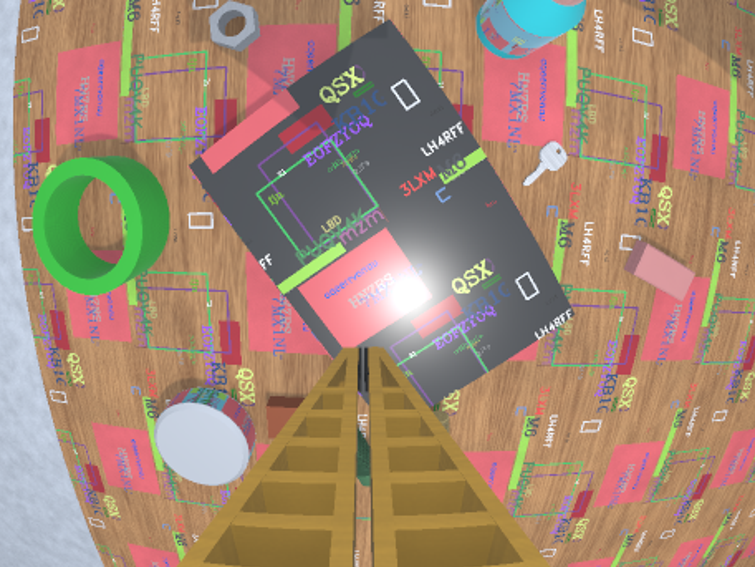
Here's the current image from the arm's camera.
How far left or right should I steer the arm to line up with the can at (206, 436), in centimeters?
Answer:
12.5 to the left
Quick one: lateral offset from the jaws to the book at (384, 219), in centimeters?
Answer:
1.5 to the right
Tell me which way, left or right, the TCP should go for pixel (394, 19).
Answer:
right
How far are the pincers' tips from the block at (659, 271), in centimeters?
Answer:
30.8
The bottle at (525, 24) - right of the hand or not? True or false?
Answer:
True.
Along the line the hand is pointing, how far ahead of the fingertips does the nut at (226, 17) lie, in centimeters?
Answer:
21.0
